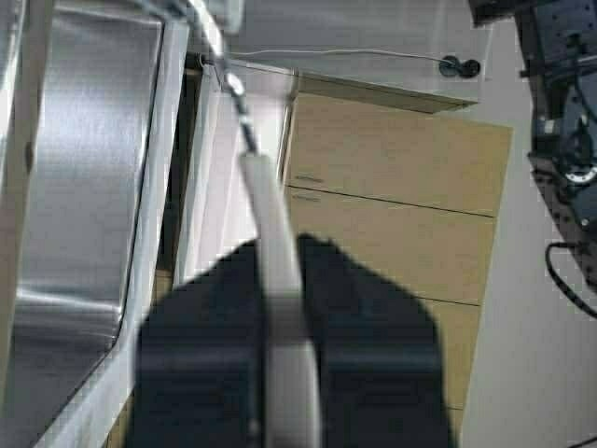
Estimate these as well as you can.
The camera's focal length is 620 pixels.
For this image, determine the depth of point (290, 147). In meters, please. -> 2.27 m.
point (472, 63) further than 4 m from cam -> No.
Is point (121, 268) set back farther from the camera than point (467, 284)? -> No.
Is point (450, 29) farther from the camera than point (386, 181)? -> No.
Estimate, in the real 3D scene, the distance from point (472, 63) to point (386, 181). In meters, please. -> 0.56 m.
